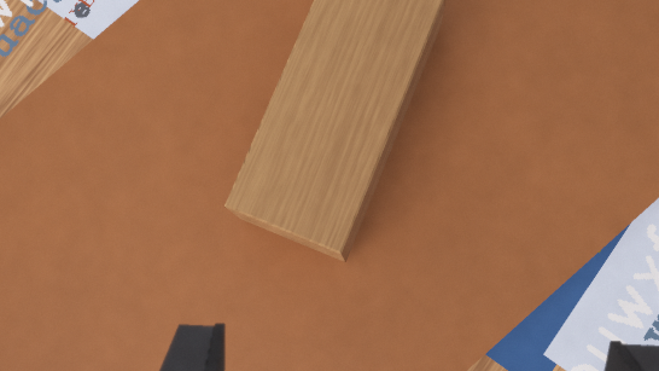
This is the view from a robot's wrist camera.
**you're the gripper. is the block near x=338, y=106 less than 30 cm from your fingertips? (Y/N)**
Y

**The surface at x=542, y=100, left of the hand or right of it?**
right

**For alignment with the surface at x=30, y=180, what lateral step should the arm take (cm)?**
left: 14.7 cm

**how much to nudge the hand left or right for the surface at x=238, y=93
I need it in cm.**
left: 5.0 cm

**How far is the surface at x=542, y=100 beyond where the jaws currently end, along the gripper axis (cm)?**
20.2 cm

